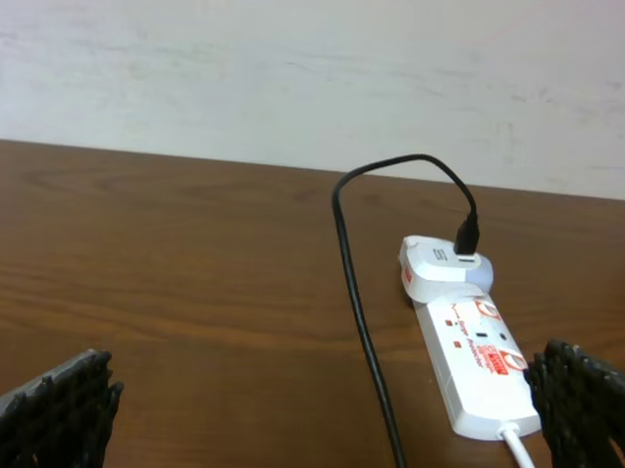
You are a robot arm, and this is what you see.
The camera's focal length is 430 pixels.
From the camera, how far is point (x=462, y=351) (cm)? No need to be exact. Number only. 31
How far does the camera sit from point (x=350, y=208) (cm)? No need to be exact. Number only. 53
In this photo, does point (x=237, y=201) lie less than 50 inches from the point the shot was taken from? yes
